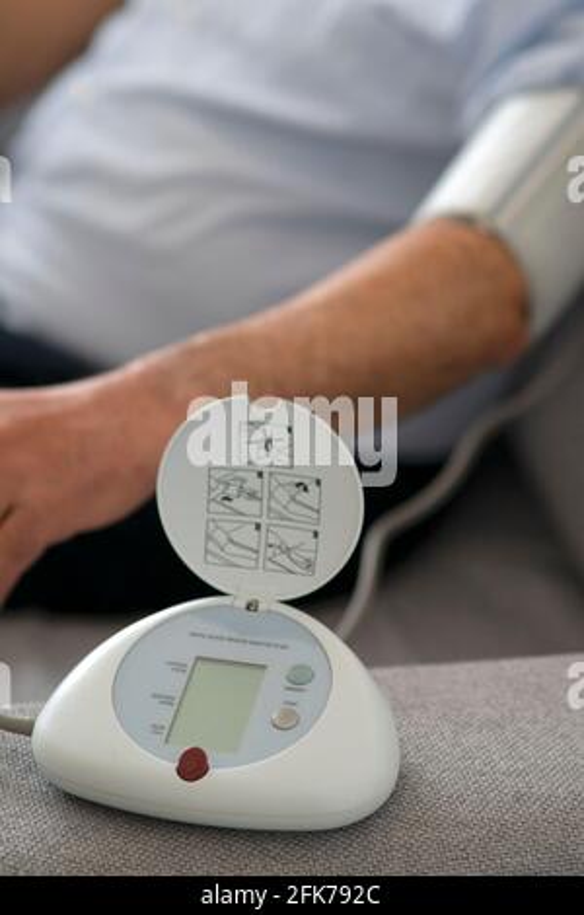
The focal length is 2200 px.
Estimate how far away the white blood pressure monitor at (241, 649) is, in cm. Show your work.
Endpoints: (220, 399), (222, 828)
Real span: about 15.0 cm
Span in the image = sqrt((222 - 220)^2 + (828 - 399)^2) = 429 px
Depth = focal length * real span / span in the image = 2200 * 15.0 / 429 = 76.9 cm
